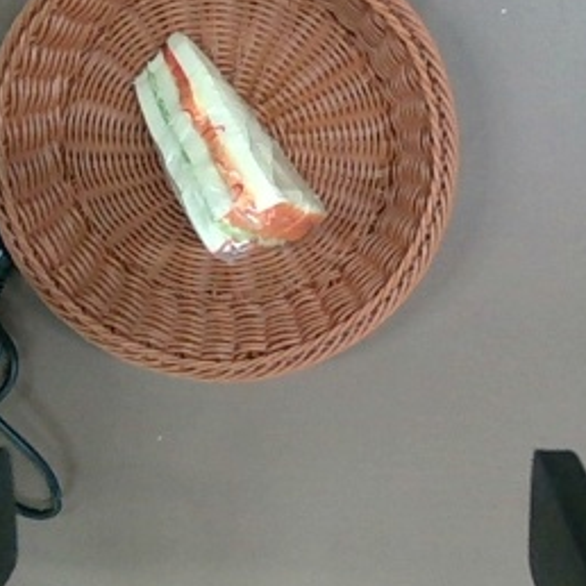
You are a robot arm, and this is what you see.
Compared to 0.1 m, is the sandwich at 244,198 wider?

No.

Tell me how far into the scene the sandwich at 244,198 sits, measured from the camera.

47.3 cm.

